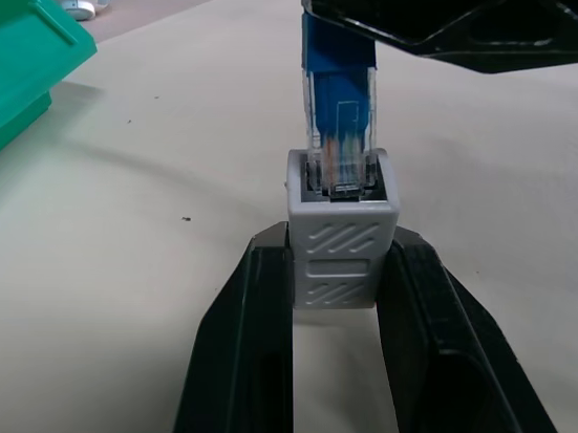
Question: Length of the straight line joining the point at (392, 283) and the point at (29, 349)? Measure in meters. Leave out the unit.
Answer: 0.087

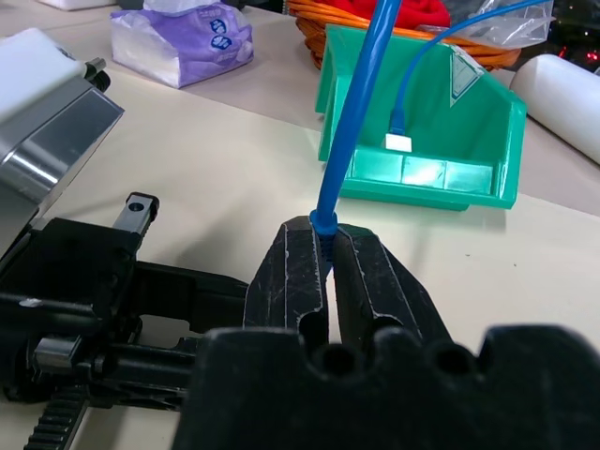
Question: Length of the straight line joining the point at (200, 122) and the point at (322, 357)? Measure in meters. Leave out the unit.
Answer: 0.280

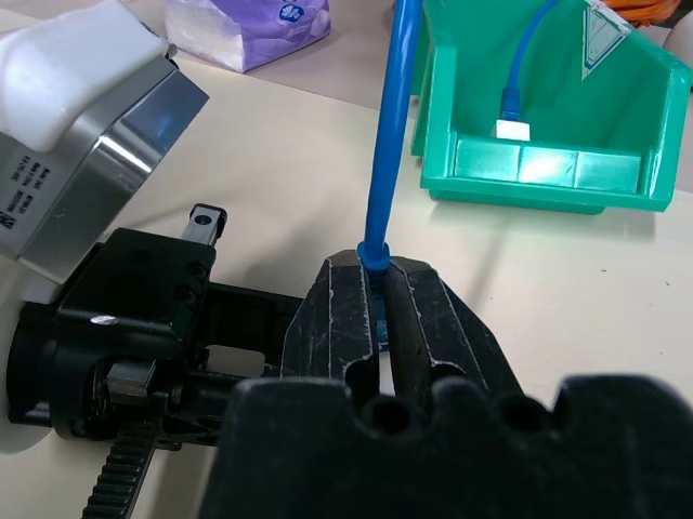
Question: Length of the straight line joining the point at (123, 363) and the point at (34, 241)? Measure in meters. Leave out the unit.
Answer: 0.037

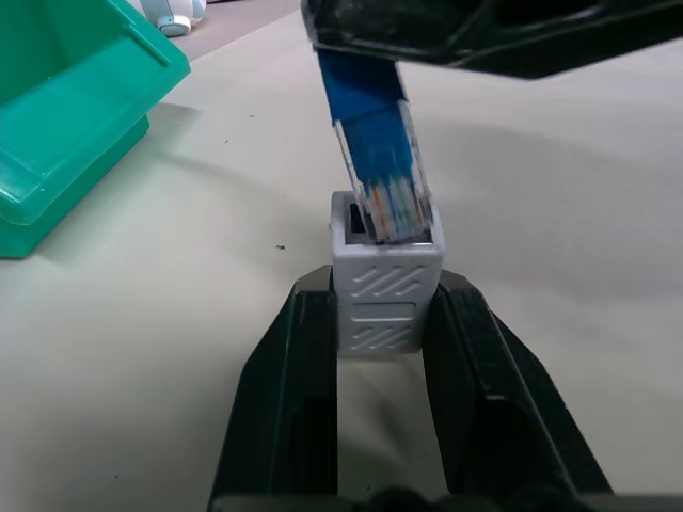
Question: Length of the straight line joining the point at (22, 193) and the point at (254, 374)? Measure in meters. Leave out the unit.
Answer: 0.091

